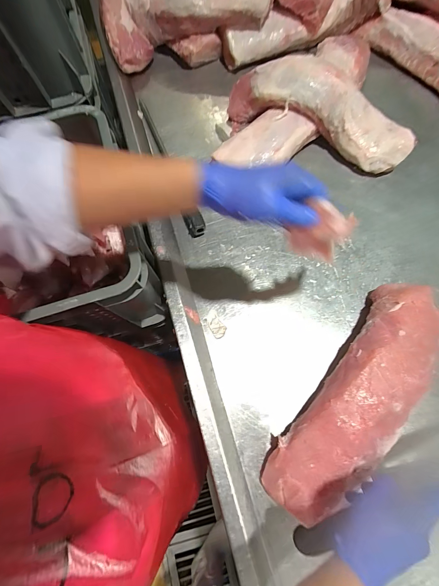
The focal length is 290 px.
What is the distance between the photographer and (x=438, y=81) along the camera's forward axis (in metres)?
0.717

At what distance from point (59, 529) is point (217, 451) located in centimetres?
32.3

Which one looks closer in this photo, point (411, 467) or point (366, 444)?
point (411, 467)

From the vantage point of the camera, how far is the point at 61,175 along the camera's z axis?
0.922 feet

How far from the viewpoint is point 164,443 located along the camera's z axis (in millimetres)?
371

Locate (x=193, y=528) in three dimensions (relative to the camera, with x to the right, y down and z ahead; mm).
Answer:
(-105, 959, 1166)

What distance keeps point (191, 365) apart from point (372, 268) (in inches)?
16.46

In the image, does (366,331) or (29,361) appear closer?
(29,361)

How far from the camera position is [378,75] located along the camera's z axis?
2.521ft

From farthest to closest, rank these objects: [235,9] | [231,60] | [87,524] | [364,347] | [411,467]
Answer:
[231,60] → [235,9] → [364,347] → [411,467] → [87,524]

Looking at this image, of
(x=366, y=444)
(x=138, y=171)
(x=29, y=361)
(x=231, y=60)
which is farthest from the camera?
(x=231, y=60)

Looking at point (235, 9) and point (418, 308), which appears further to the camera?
point (235, 9)

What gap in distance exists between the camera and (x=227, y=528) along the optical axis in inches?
17.50

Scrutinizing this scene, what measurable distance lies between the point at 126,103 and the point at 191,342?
26.42 inches

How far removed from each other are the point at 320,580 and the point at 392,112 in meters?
0.956

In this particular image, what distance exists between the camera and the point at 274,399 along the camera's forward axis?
526 millimetres

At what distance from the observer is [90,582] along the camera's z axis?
199 millimetres

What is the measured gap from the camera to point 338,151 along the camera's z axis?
657mm

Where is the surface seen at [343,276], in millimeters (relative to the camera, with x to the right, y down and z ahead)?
(257, -34, 590)

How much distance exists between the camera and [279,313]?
1.866ft

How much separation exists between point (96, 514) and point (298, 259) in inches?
20.47

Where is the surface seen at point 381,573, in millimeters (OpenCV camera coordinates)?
(175, 302, 308)

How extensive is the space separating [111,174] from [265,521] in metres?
0.551
